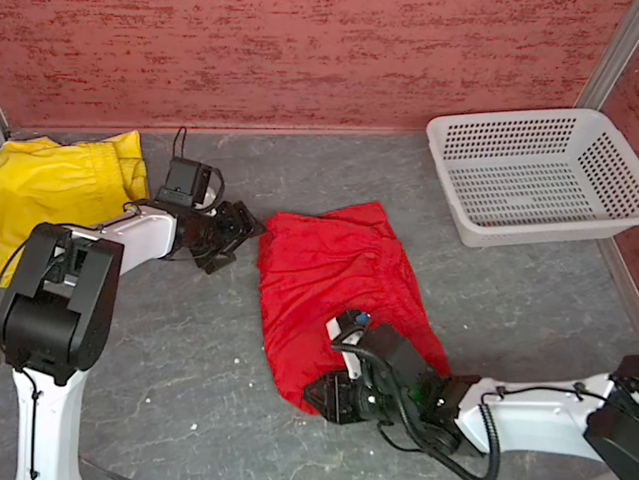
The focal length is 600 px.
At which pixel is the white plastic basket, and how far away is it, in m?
(508, 179), 1.159 m
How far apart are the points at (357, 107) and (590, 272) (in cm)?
52.0
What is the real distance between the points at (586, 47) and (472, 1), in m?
0.26
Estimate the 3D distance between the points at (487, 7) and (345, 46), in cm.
25.2
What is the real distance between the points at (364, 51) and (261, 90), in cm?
21.7
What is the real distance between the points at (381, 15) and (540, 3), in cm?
27.4
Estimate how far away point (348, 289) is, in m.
0.96
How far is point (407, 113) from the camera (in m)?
1.24
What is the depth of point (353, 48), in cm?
110.7
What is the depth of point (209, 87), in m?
1.19
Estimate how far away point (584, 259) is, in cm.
106.8
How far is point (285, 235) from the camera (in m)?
1.01
